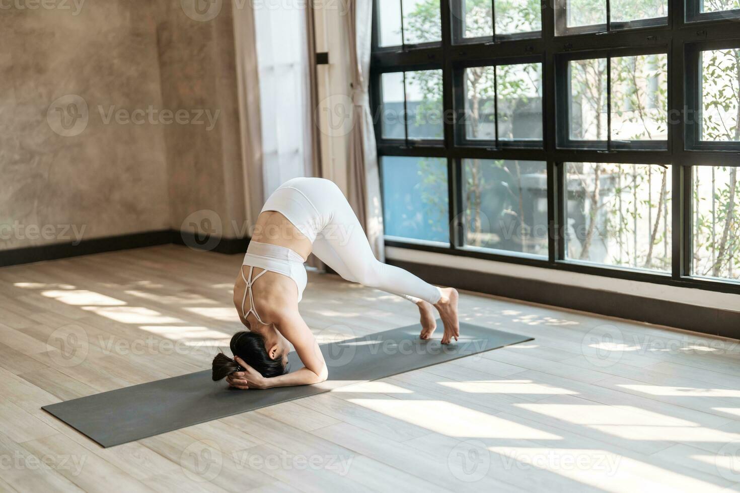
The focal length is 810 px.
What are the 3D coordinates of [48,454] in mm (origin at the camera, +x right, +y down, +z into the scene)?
(-1153, 745, 2916)

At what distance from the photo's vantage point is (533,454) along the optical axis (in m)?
2.74

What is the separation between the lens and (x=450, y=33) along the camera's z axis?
508 cm

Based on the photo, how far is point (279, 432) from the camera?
9.98ft

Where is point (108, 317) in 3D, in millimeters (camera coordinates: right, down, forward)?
(-1584, 428, 4922)

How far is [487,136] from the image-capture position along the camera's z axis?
16.6 ft

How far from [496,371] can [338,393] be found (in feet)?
2.38

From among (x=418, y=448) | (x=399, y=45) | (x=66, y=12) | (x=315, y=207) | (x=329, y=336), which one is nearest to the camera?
(x=418, y=448)

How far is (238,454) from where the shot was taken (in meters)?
2.86

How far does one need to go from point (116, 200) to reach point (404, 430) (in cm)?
498

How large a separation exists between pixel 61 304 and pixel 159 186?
238cm

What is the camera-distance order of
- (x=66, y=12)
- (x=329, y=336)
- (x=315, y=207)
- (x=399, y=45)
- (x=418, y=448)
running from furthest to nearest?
(x=66, y=12)
(x=399, y=45)
(x=329, y=336)
(x=315, y=207)
(x=418, y=448)

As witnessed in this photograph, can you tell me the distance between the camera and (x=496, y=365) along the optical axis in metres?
3.71

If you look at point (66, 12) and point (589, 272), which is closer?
point (589, 272)

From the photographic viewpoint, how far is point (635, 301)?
434 centimetres

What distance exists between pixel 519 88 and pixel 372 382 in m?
2.18

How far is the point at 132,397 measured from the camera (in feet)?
11.4

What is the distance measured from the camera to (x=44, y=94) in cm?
672

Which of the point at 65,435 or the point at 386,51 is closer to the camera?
the point at 65,435

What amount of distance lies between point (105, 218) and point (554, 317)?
4.35 metres

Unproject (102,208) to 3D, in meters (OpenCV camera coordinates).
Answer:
(-2.35, -0.34, 7.16)

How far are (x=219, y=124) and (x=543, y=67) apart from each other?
10.1ft

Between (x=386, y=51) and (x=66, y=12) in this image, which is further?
(x=66, y=12)
